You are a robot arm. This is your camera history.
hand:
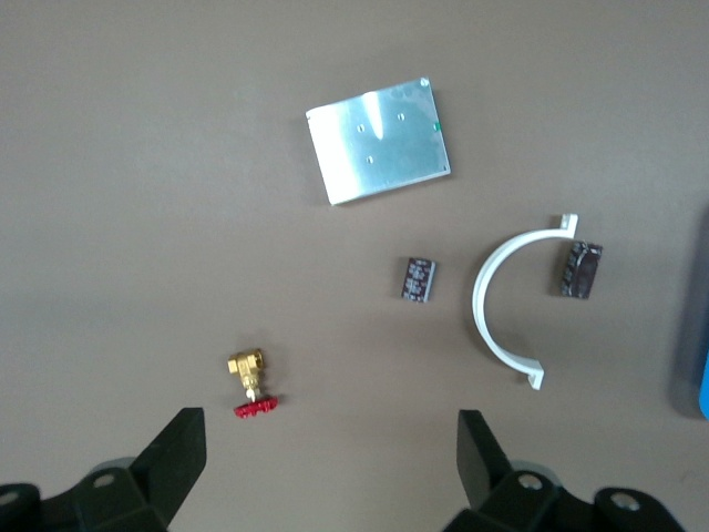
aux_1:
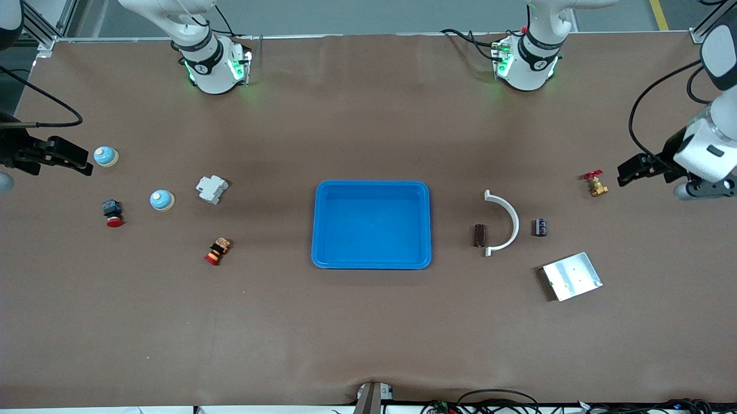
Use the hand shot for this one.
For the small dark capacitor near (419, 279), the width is 29 mm.
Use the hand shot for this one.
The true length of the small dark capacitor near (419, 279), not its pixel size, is 48 mm.
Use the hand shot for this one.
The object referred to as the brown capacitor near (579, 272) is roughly 60 mm long.
